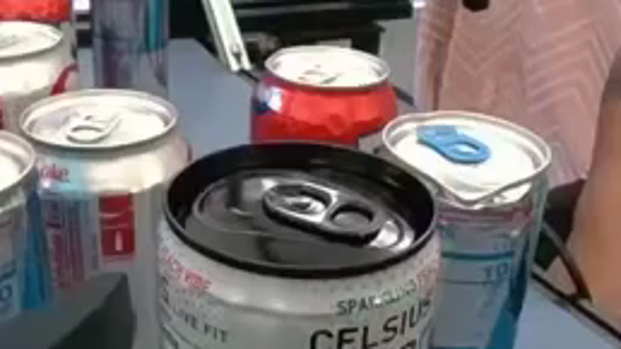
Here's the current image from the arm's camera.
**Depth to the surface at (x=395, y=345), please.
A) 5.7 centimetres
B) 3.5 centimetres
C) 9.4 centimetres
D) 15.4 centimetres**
D

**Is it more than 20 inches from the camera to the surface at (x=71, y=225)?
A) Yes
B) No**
B

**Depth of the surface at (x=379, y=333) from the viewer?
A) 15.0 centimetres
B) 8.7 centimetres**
A

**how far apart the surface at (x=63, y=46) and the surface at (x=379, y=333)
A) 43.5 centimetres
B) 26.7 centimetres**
B

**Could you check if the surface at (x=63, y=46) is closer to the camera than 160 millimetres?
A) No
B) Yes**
A

